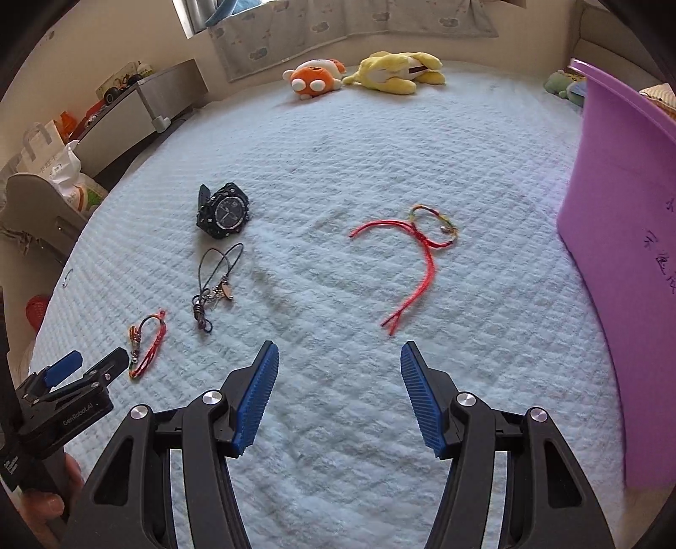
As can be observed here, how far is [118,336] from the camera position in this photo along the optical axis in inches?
9.01

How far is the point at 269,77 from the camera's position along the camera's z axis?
30.38 inches

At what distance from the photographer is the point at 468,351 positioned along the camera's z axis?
0.535 feet

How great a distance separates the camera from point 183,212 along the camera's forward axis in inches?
13.02

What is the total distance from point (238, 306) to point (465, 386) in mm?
193

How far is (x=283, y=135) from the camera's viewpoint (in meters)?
0.40

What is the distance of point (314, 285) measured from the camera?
0.21 metres

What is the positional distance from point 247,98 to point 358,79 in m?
0.44

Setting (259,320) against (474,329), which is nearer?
(474,329)

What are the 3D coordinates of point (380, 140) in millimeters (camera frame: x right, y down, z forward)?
(60, -215, 331)

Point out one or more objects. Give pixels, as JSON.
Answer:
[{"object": "purple plastic bin", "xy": [625, 253]}, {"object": "thin red string bracelet", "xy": [431, 269]}]

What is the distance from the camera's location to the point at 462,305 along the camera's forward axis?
182mm

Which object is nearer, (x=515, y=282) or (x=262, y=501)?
(x=262, y=501)

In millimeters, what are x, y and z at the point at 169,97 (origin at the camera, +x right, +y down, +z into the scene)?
(-591, -662, 564)

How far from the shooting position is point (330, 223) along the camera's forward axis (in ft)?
0.83

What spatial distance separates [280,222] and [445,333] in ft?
0.65

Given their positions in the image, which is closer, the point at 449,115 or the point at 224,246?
the point at 224,246

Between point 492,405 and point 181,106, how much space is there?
44.41 inches
